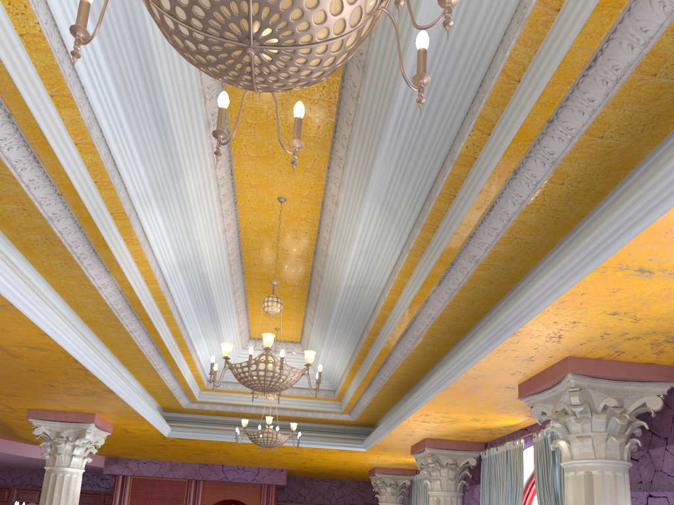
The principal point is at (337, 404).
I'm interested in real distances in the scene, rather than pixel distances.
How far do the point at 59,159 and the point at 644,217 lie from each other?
3.57m

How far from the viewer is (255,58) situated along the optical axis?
157 cm

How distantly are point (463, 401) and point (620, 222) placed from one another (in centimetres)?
396

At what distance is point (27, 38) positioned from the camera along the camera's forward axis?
3.02 meters

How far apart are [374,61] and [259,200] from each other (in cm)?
241

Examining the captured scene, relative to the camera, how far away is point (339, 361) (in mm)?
9411

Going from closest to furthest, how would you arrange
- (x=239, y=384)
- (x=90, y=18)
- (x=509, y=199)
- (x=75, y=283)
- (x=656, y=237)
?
(x=656, y=237), (x=90, y=18), (x=509, y=199), (x=75, y=283), (x=239, y=384)

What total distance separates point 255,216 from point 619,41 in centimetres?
426

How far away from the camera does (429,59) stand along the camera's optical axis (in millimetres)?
3442

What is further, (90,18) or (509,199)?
(509,199)

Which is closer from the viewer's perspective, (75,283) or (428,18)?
(428,18)

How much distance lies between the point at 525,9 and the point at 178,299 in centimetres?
519

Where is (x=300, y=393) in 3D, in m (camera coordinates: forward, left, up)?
(10.87, 0.70, 0.20)

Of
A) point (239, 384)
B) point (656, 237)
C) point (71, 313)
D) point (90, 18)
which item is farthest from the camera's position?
point (239, 384)

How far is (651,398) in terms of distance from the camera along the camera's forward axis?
16.9 feet

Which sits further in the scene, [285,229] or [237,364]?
[285,229]

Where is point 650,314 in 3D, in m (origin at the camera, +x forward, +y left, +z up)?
(4.03, -2.24, 0.64)

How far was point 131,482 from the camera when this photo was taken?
1578 centimetres

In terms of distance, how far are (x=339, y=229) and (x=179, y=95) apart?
7.10 ft

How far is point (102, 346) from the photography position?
291 inches

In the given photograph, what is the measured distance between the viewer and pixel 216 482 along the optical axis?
16.1 meters

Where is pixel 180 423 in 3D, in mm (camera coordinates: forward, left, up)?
(11565, 3207, -395)

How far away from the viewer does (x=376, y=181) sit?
4.66 meters
